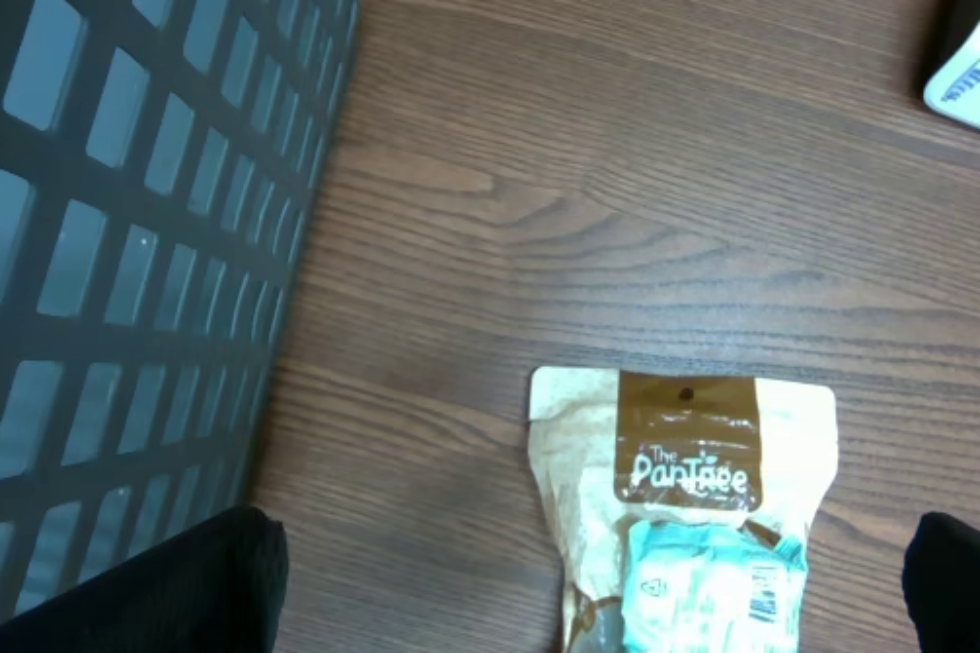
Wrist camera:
### Trimming the image upward from its lower edge, which of the barcode or the snack pouch is the last to be trimmed off?
The snack pouch

### Would the barcode be on the left or right hand side of a person facing the camera head-on?
Left

